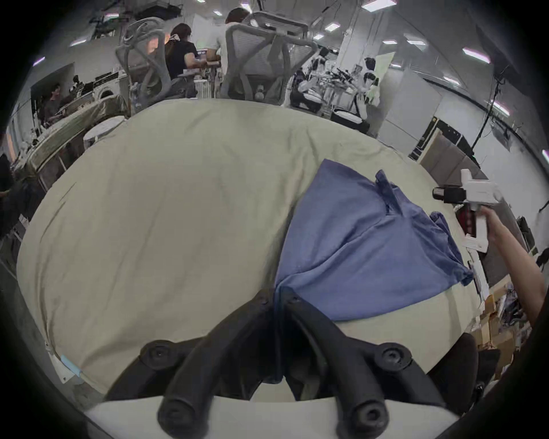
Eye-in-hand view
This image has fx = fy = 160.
**Question:** Depth to the blue shirt @ <364, 246>, please. A rough figure will do.
**Answer:** 231 millimetres

**Question:** Distance, the point at <271, 198> to the blue shirt @ <364, 246>? A rough figure will do.
**Answer:** 179 millimetres

**Question:** How far apart, point to point, are the point at <340, 155> and the point at <335, 234>? A rough figure will do.
**Answer:** 391 millimetres

**Question:** does the point at <340, 155> sit further than 800 millimetres away from the lens
Answer yes or no.
**Answer:** No

**Question:** For this image, determine the depth of the point at <316, 79>. A rough figure will do.
**Answer:** 2453 millimetres

